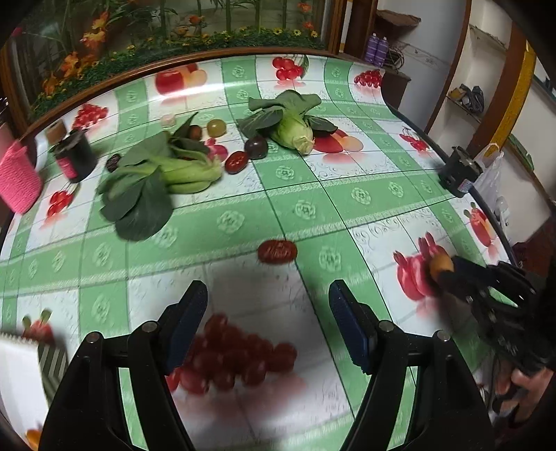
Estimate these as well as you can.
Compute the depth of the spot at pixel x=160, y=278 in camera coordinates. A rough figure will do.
15cm
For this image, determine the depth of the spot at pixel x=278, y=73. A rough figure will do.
32cm
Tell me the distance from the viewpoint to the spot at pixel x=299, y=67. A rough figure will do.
31cm
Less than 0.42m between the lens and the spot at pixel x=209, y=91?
yes
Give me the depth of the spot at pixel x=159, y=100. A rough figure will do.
29cm
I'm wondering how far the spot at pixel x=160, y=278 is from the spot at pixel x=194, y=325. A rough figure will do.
7cm
